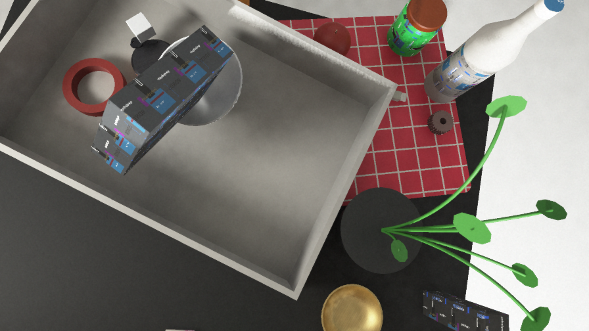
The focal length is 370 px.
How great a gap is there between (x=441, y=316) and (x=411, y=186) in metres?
0.24

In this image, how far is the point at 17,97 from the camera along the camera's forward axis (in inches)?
25.77

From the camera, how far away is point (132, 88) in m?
0.46

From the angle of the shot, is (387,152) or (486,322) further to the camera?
(387,152)

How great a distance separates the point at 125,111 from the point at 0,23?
59.33 inches

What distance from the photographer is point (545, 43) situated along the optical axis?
5.706 feet

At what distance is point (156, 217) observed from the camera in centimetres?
62.4

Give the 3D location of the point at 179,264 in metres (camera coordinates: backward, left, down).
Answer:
(-0.671, 0.211, 0.181)

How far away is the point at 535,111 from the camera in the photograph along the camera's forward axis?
167.3cm

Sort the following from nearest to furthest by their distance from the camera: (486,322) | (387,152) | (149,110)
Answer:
(149,110), (486,322), (387,152)

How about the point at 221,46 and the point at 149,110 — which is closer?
the point at 149,110

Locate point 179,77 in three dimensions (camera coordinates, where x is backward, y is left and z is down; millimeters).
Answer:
(-500, 156, -119)

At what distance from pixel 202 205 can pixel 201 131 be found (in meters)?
0.14

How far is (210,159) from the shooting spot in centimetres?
70.3

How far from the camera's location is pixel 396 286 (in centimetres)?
70.8

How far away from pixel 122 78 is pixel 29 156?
20.8 centimetres

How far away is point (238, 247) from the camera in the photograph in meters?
0.68

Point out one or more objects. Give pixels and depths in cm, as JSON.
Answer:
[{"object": "bottle", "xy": [486, 52], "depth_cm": 58.8}, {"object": "box", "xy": [158, 99], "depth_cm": 47.0}, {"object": "key", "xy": [138, 43], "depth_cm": 68.5}]
